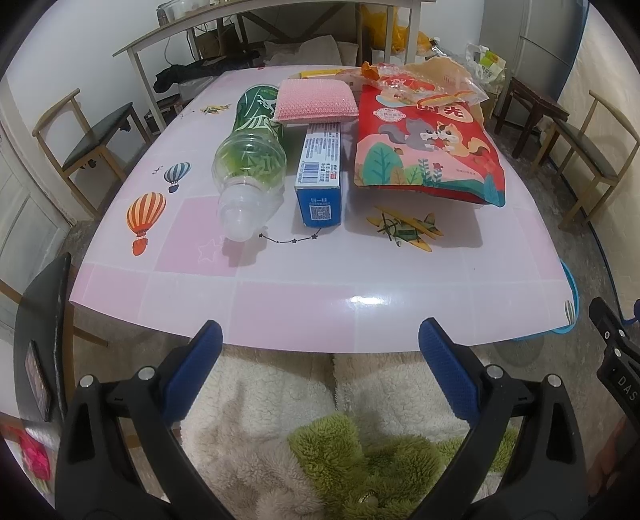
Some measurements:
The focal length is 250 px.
> How far back from the lens is the point at (x=419, y=183), in centimetres? Leave out the unit.
16.7
> Which one is closer to the lens, the point at (x=204, y=92) or the point at (x=267, y=346), in this image?
point at (x=267, y=346)
> What's the depth of the point at (x=293, y=305) in this frame, in centimetres? Leave out the unit.
18.1
> Please compute the straight-line distance between the point at (x=293, y=305) and the point at (x=481, y=145). I need it in centimetres. Leave out the unit.
21.9
> Range to the point at (x=481, y=145), in centimetres? Leave out the unit.
17.6
